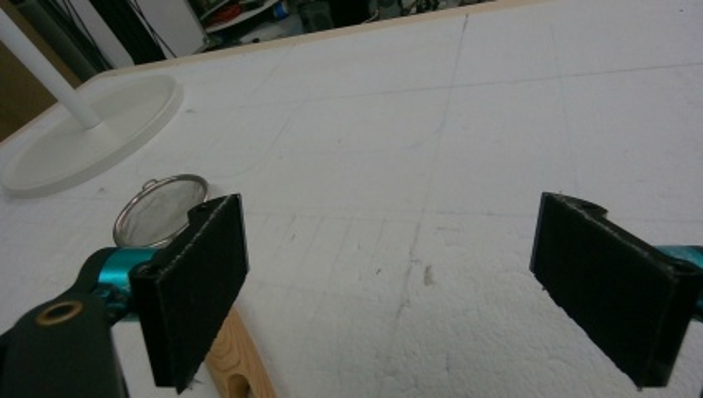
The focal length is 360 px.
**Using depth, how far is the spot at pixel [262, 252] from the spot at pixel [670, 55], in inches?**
Approximately 10.9 inches

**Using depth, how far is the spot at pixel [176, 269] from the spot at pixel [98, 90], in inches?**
Approximately 24.8 inches

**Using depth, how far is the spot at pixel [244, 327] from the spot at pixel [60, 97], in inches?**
Approximately 14.6 inches

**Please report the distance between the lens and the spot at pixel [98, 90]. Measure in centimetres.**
Approximately 55.3 centimetres

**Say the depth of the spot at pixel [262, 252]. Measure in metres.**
Approximately 0.210 metres

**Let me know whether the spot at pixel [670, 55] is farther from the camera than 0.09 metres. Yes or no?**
Yes

